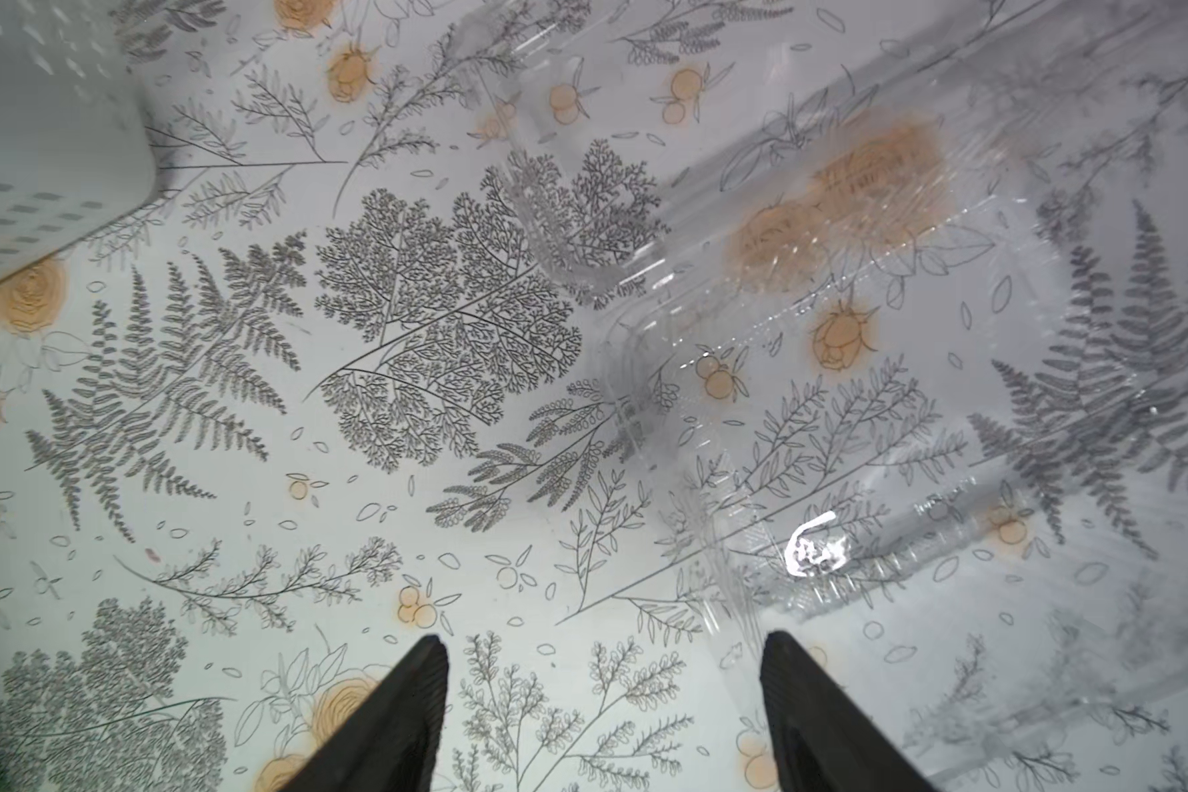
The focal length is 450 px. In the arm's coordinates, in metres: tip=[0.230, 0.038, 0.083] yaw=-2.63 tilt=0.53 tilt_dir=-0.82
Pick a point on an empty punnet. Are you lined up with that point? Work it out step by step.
Empty punnet: pixel (853, 414)
Going straight down, the gripper lands at: (627, 559)
Error right in the picture ≈ 0.080 m
Error up in the picture ≈ 0.051 m
Picture right, in the arm's axes = (cos(yaw), sin(yaw)) = (cos(-2.63), sin(-2.63)) = (-0.872, -0.490)
Picture up, in the arm's axes = (-sin(yaw), cos(yaw)) = (0.490, -0.872)
Move = error right · picture right + error up · picture up = 0.080 · (-0.872, -0.490) + 0.051 · (0.490, -0.872) = (-0.045, -0.084) m
New position = tip + move = (0.230, 0.038) + (-0.045, -0.084) = (0.185, -0.046) m
Length of the move = √((-0.045)² + (-0.084)²) = 0.095 m
Lined up (within 0.02 m)? 0.095 ≥ 0.02, so no
